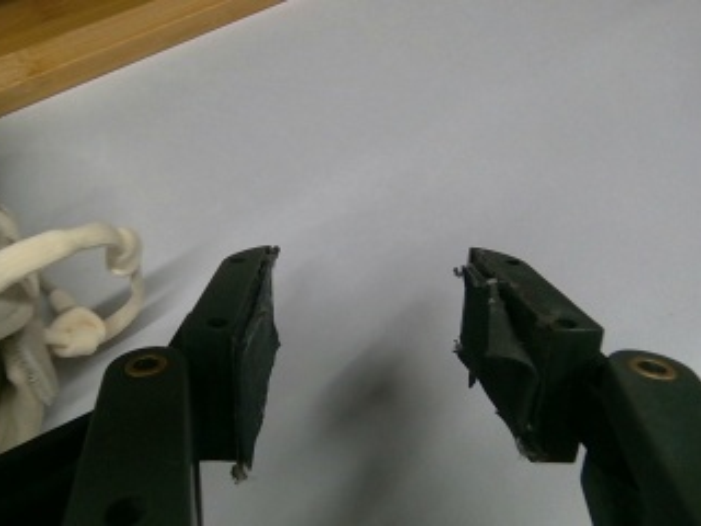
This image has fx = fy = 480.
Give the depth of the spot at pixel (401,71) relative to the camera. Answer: 7.7 in from the camera.
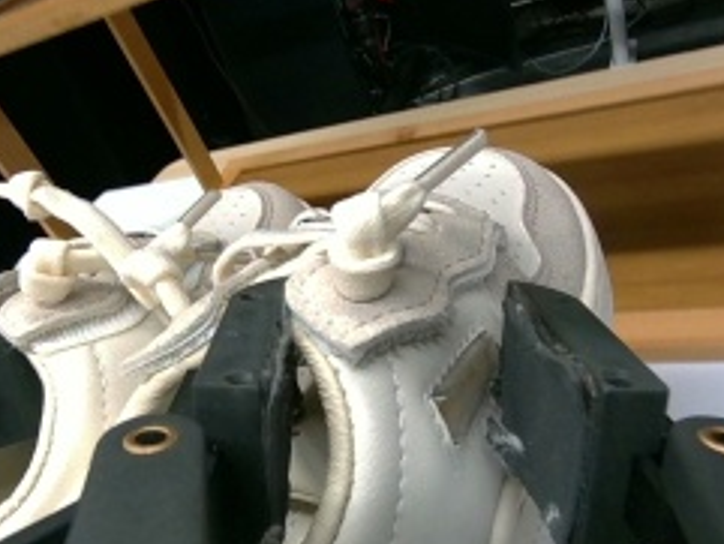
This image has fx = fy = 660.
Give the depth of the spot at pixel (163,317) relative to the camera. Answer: 5.6 in from the camera.
